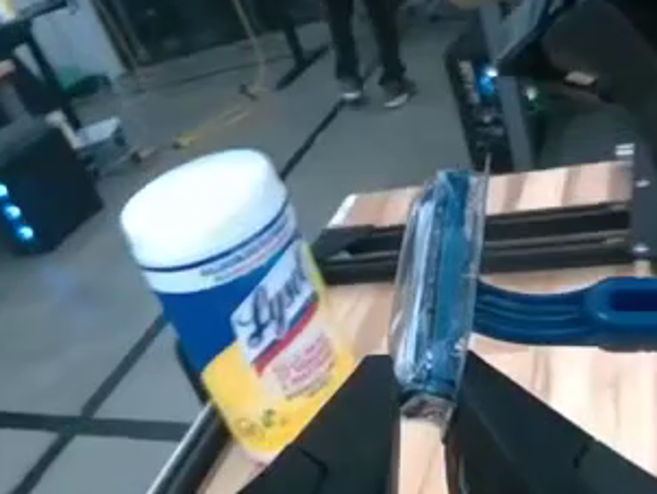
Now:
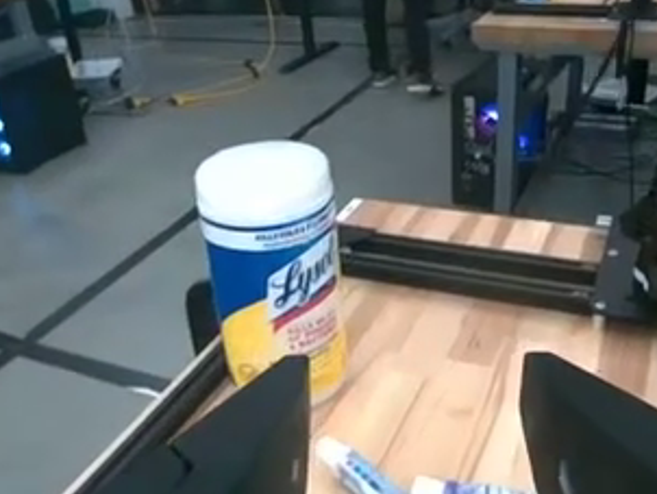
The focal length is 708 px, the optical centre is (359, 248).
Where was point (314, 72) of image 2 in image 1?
[309, 81]
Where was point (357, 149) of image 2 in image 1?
[366, 144]
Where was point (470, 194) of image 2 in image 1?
[489, 161]
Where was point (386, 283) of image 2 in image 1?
[392, 283]
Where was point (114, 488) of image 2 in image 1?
on the gripper
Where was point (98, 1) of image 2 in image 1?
[88, 67]
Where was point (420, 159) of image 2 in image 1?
[431, 138]
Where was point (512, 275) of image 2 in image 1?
[535, 237]
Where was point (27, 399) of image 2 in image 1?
[93, 475]
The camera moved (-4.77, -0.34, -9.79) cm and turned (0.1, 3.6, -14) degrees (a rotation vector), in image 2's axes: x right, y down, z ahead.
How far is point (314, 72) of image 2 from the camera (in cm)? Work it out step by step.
In image 1: (309, 81)
Lens distortion: small
Without the rotation = (309, 81) rotated by (-0.1, -3.6, 14) degrees = (307, 69)
Disparity in x = 307 − 314 = -7 px, too small to triangulate
Depth ≈ 481.0 cm
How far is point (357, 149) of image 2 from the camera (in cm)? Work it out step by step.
In image 1: (366, 144)
Lens distortion: small
Without the rotation = (366, 144) rotated by (-0.1, -3.6, 14) degrees = (347, 145)
Disparity in x = 347 − 357 = -10 px
Pixels from centre = 347 − 359 = -12 px
Depth = (focal length × move right − pixels from centre × move ahead) ÷ disparity = (708 × (-4.77) − (-12) × (-9.79)) ÷ (-10) = (-3377.16 − 117.48) ÷ (-10) = -3494.64 ÷ (-10) = 349.5 cm
